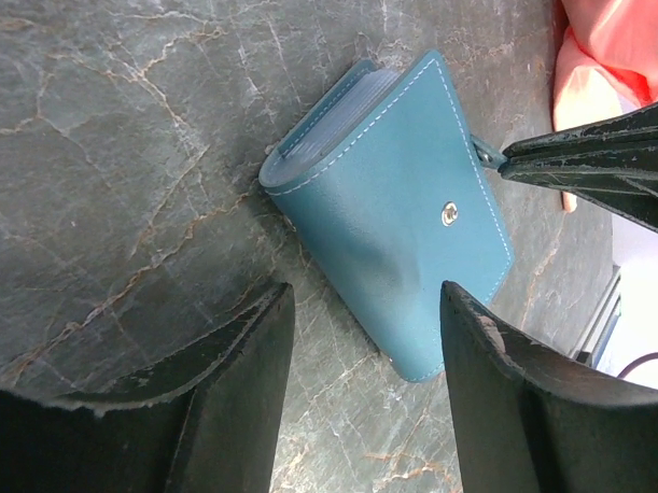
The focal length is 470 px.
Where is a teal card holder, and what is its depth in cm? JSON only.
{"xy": [374, 180], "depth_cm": 14.0}
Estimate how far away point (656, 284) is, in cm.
62.1
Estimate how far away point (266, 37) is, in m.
0.14
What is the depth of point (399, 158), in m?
0.14
